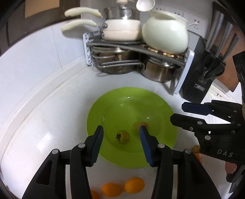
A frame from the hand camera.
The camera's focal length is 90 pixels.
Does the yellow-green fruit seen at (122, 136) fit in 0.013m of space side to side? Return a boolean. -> False
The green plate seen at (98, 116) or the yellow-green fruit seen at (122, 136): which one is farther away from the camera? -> The green plate
